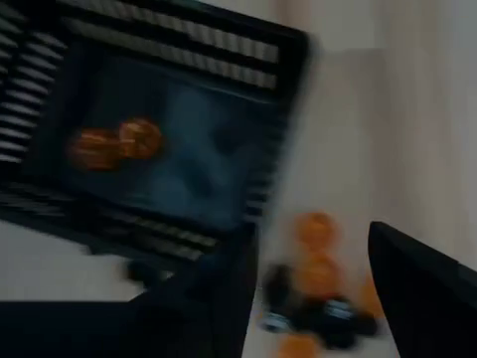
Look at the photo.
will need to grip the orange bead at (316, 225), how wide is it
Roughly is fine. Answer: Looks like 21 millimetres.
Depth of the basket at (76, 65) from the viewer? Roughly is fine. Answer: That's 187 millimetres.
